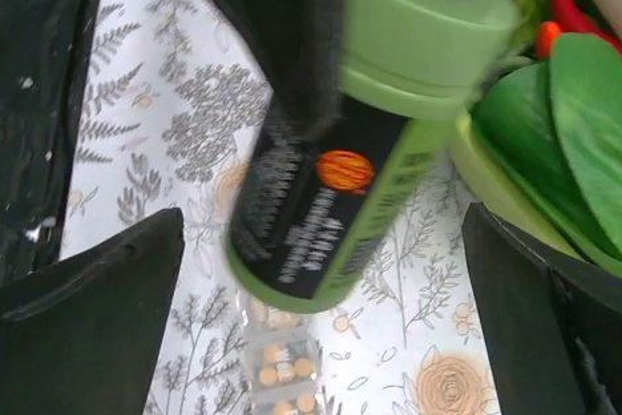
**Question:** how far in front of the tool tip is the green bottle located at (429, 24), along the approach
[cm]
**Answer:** 0.5 cm

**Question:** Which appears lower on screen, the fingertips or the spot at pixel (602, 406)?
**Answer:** The spot at pixel (602, 406)

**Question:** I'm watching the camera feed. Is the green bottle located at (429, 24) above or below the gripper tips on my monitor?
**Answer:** Above

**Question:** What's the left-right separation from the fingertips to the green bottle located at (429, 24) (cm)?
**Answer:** Right by 2.2 cm

